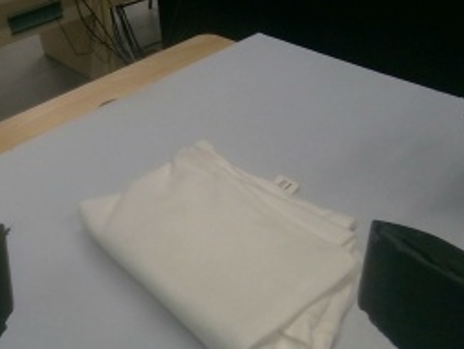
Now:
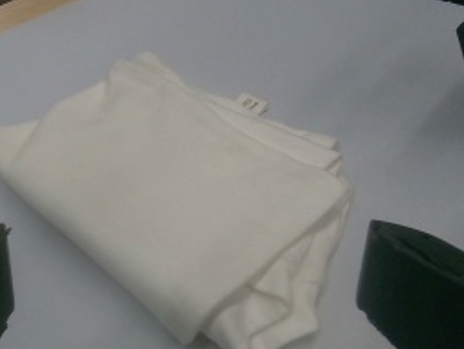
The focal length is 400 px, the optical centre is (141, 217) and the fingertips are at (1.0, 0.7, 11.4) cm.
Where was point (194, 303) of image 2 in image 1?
[239, 341]
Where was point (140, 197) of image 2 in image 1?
[198, 259]
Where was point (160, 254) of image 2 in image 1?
[214, 304]
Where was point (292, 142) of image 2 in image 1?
[317, 222]
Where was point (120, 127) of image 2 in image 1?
[183, 203]
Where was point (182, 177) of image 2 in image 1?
[230, 245]
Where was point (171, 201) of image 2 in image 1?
[222, 263]
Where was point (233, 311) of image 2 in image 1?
out of view
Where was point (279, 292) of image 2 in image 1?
[303, 338]
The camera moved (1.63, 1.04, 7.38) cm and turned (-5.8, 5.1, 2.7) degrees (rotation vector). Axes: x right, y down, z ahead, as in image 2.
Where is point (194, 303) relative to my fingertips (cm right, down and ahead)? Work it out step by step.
Match in image 1: (239, 341)
Lens distortion: small
Corrected for the turn = (239, 341) rotated by (5.8, -5.1, -2.7) degrees = (205, 292)
Disparity in x = 205 − 194 = 11 px
Pixels from centre = 205 − 141 = 64 px
Depth = (focal length × move right − pixels from centre × move ahead) / disparity = (400 × 1.63 − 64 × 7.38) / 11 = (652 − 472.32) / 11 = 179.68 / 11 = 16.3 cm
Right of the camera = (x − centre x) × depth / focal length = (194 − 141) × 16.3 / 400 = 2.2 cm
Down from the camera = (y − centre y) × depth / focal length = (303 − 217) × 16.3 / 400 = 3.5 cm
From the fingertips = (right, down, depth) − fingertips = (2.2, 3.5, 16.3) − (1.0, 0.7, 11.4) = (1.2, 2.8, 4.9) cm
If I closed now, would that point be between the fingertips? no
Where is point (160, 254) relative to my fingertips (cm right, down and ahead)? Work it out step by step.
Match in image 1: (214, 304)
Lens distortion: small
Corrected for the turn = (214, 304) rotated by (5.8, -5.1, -2.7) degrees = (180, 259)
Disparity in x = 180 − 160 = 20 px
Pixels from centre = 180 − 141 = 39 px
Depth = (focal length × move right − pixels from centre × move ahead) / disparity = (400 × 1.63 − 39 × 7.38) / 20 = (652 − 287.82) / 20 = 364.18 / 20 = 18.2 cm
Right of the camera = (x − centre x) × depth / focal length = (160 − 141) × 18.2 / 400 = 0.9 cm
Down from the camera = (y − centre y) × depth / focal length = (254 − 217) × 18.2 / 400 = 1.7 cm
From the fingertips = (right, down, depth) − fingertips = (0.9, 1.7, 18.2) − (1.0, 0.7, 11.4) = (-0.1, 1.0, 6.8) cm
If I closed now, would that point be between the fingertips? no
